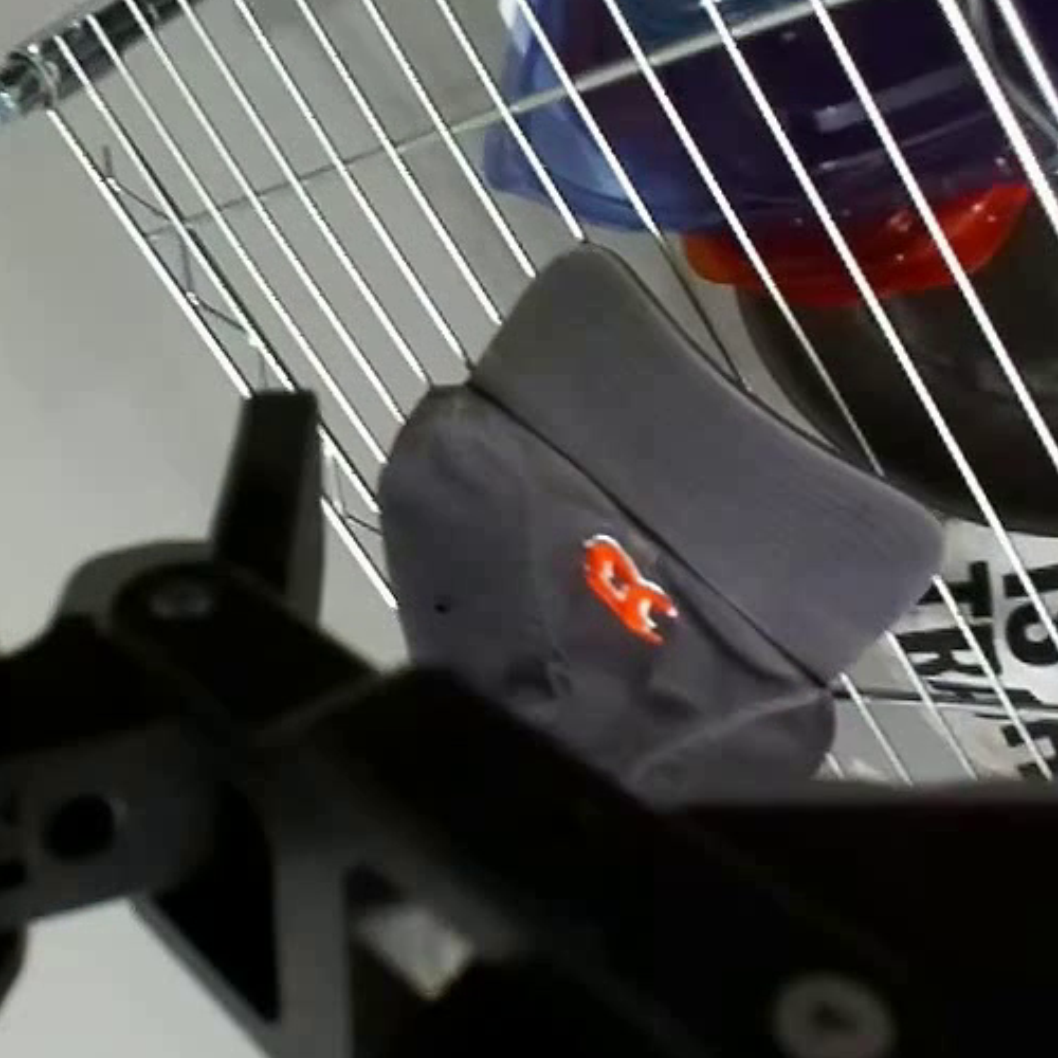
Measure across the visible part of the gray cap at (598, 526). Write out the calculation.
Physical size ~ 17.5 cm
Endpoints: (434, 392), (830, 716)
Apparent size = sqrt((830 - 434)**2 + (716 - 392)**2) = 512 px
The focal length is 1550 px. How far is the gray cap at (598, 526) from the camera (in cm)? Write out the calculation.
Depth = focal length * physical size / apparent size = 1550 * 17.5 / 512 = 53.0 cm
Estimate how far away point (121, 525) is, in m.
0.849
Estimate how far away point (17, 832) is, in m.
0.112
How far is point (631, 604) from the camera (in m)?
0.501
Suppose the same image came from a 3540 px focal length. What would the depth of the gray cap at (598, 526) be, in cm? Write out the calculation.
Depth = focal length * physical size / apparent size = 3540 * 17.5 / 512 = 121.0 cm
